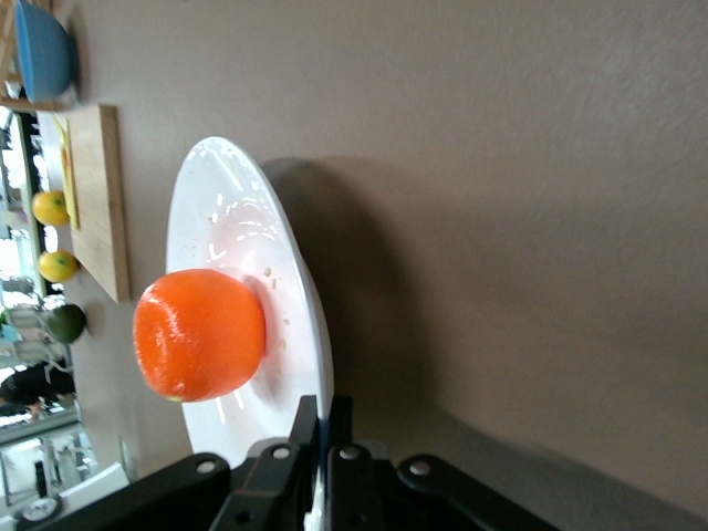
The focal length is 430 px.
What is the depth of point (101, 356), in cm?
76.8
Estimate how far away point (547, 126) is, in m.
0.116
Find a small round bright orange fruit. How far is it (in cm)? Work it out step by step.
Location: (197, 321)
Endpoints: (133, 335), (264, 335)
Size in pixels = 264 - 133 = 131 px
Real size ≈ 6.6 cm
Distance = focal length · real size / size in pixels = 430 · 6.6 / 131 = 21.7 cm
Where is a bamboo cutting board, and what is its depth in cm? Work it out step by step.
Location: (100, 237)
Endpoints: (89, 106), (102, 286)
Size in pixels = √((102 - 89)² + (286 - 106)²) = 180 px
Real size ≈ 23.4 cm
Distance = focal length · real size / size in pixels = 430 · 23.4 / 180 = 55.9 cm
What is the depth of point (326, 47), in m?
0.184
